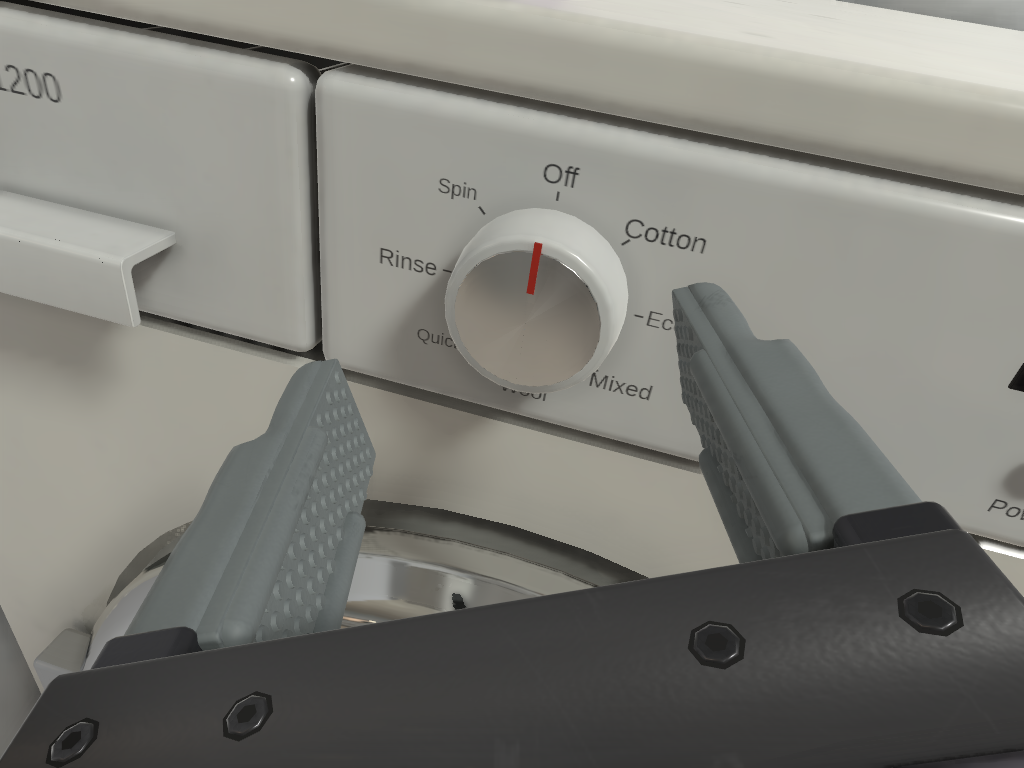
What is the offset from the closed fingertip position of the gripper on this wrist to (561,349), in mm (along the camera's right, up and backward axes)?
(13, 8, -33)

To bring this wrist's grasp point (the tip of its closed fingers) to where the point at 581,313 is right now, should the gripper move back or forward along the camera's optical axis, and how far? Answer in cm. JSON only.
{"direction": "forward", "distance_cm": 2.6}

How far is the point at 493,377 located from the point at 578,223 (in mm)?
50

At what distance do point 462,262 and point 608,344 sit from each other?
4.6 cm

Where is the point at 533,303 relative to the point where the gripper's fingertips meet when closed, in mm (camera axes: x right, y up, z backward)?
(5, 20, -28)

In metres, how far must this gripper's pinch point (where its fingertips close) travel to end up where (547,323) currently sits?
0.04

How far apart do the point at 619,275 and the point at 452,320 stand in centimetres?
4.9

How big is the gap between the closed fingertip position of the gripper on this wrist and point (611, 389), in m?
0.07

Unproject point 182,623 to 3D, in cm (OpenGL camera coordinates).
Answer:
(-4.3, -3.1, -8.8)

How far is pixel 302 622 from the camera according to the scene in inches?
4.26

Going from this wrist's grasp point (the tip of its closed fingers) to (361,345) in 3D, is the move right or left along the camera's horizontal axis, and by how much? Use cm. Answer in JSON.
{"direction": "left", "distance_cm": 5.2}

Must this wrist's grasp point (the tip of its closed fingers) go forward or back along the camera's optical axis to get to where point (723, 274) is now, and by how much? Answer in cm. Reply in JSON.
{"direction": "forward", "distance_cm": 3.2}

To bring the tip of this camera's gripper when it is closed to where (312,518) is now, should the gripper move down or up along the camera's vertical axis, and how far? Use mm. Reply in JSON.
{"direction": "down", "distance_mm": 26}

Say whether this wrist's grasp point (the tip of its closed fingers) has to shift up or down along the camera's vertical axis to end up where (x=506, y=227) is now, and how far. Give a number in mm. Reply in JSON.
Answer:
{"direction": "up", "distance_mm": 40}

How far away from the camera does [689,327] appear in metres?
0.13

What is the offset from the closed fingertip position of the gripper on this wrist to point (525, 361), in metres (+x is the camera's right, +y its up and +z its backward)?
(0.003, 0.005, -0.038)

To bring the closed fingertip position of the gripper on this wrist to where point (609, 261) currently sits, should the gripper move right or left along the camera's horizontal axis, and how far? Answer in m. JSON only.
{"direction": "right", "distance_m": 0.026}

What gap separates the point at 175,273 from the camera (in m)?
0.23

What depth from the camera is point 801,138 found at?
0.17 metres

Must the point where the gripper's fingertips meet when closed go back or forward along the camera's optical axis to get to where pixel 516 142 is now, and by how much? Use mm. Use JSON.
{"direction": "forward", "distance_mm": 27}
